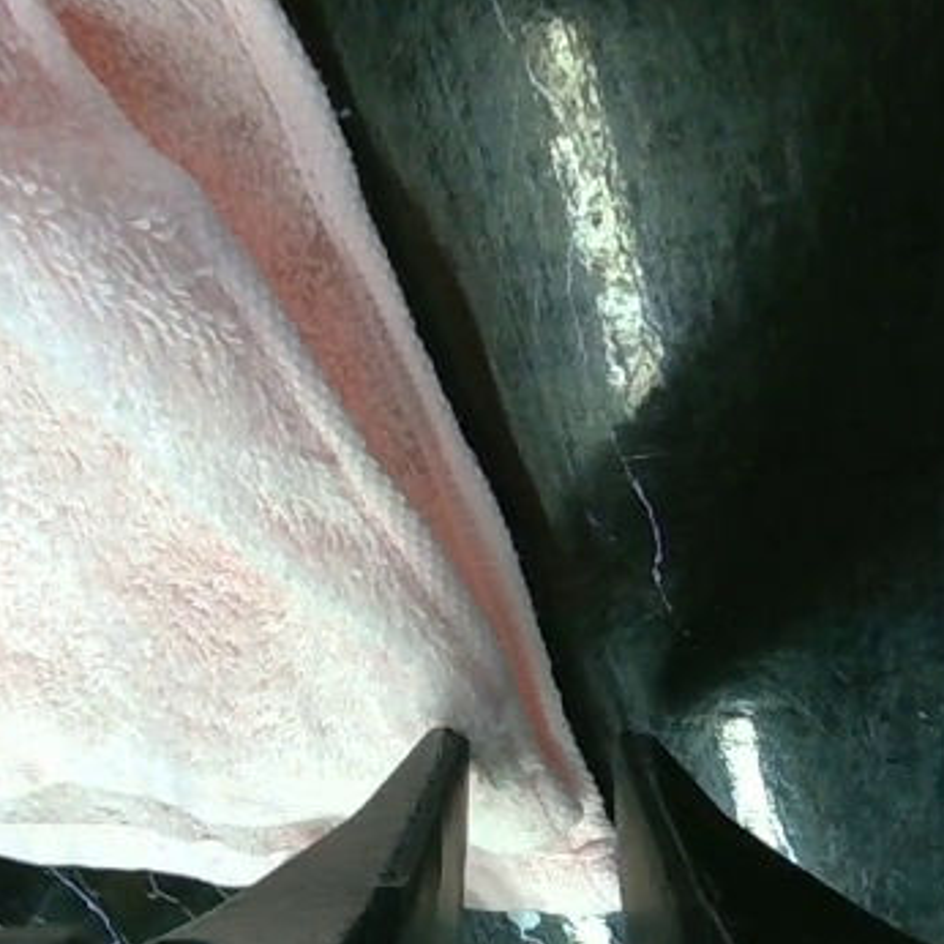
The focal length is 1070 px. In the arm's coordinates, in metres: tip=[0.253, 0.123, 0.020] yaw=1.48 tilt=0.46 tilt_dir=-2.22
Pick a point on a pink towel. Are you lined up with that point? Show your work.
Pink towel: pixel (88, 544)
Going straight down, the gripper lands at: (559, 721)
Offset right in the image ≈ -0.076 m
Offset up in the image ≈ 0.017 m
Image right, in the arm's axes = (cos(yaw), sin(yaw)) = (cos(1.48), sin(1.48)) = (0.091, 0.996)
Image up, in the arm's axes = (-sin(yaw), cos(yaw)) = (-0.996, 0.091)
Move = offset right · image right + offset up · image up = -0.076 · (0.091, 0.996) + 0.017 · (-0.996, 0.091) = (-0.024, -0.074) m
New position = tip + move = (0.253, 0.123) + (-0.024, -0.074) = (0.229, 0.049) m
Distance to move = √((-0.024)² + (-0.074)²) = 0.078 m
Lined up (within 0.02 m)? 0.078 ≥ 0.02, so no
